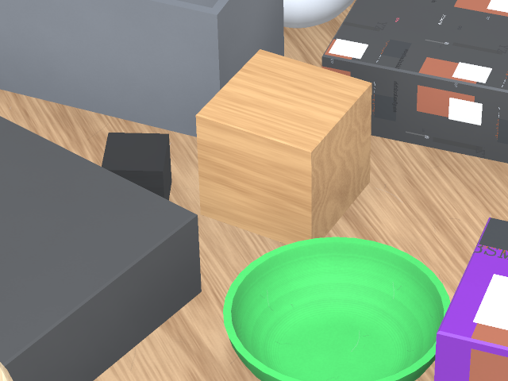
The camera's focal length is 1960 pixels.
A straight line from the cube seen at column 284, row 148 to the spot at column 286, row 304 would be 6 cm long.
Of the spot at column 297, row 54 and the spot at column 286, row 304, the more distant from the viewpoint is the spot at column 297, row 54.
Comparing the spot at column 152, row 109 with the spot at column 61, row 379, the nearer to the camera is the spot at column 61, row 379.
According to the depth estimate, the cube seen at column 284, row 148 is 77 cm from the camera.
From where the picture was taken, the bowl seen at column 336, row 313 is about 76 cm away.
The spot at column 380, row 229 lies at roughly 81 cm from the camera.
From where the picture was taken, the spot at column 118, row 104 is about 86 cm away.
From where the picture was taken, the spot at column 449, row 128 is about 84 cm away.
